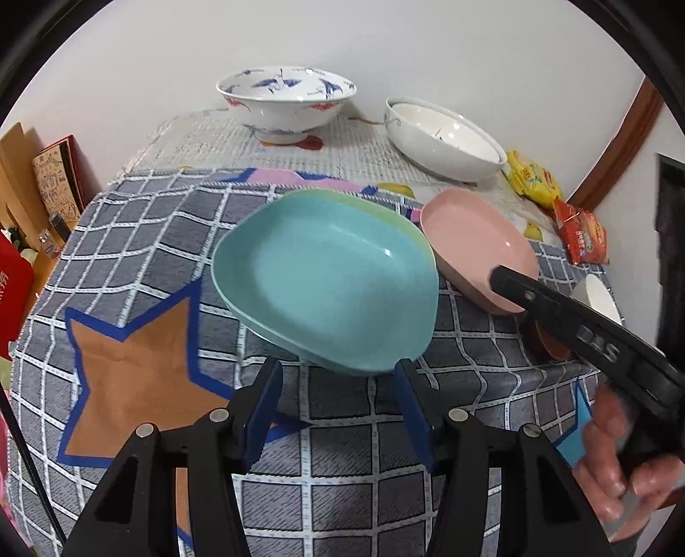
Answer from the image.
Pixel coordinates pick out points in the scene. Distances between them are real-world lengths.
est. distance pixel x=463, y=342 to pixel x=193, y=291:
8 inches
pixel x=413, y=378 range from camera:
4 inches
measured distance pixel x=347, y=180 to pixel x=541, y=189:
15 inches
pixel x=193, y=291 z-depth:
7 inches
